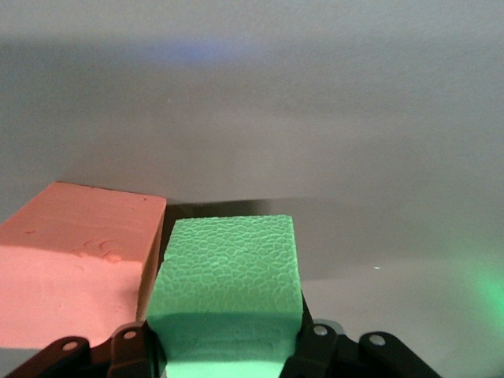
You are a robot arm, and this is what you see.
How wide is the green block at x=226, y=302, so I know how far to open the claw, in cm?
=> roughly 5.7cm
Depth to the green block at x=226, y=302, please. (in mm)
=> Its depth is about 113mm.
